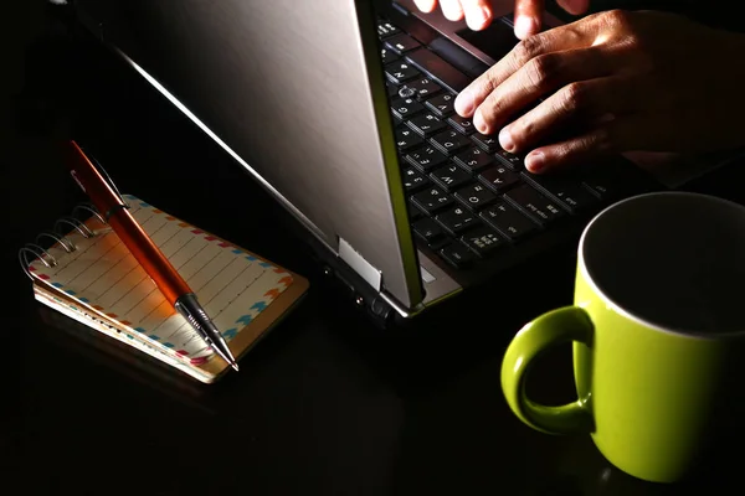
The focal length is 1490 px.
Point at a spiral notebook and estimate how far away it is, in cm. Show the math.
Position in the image: (137, 299)
Opposite edges: (20, 257), (286, 314)
Apparent span = √((286 − 20)² + (314 − 257)²) = 272 px
Actual span ≈ 13.8 cm
Distance from the camera = focal length × actual span ÷ apparent span = 1490 × 13.8 ÷ 272 = 75.6 cm
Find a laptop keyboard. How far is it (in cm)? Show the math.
Position in the image: (467, 165)
Opposite edges: (378, 24), (529, 234)
Apparent span = √((529 − 378)² + (234 − 24)²) = 259 px
Actual span ≈ 13.5 cm
Distance from the camera = focal length × actual span ÷ apparent span = 1490 × 13.5 ÷ 259 = 77.7 cm
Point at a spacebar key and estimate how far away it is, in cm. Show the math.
Position in the image: (438, 70)
Opposite edges: (409, 52), (466, 86)
Apparent span = √((466 − 409)² + (86 − 52)²) = 66 px
Actual span ≈ 3.8 cm
Distance from the camera = focal length × actual span ÷ apparent span = 1490 × 3.8 ÷ 66 = 85.8 cm
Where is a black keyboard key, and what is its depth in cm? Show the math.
Position in the image: (564, 190)
Opposite edges: (523, 172), (594, 203)
Apparent span = √((594 − 523)² + (203 − 172)²) = 77 px
Actual span ≈ 4.0 cm
Distance from the camera = focal length × actual span ÷ apparent span = 1490 × 4.0 ÷ 77 = 77.4 cm
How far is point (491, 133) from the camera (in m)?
0.808
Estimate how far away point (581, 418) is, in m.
0.668
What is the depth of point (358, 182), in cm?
65.4
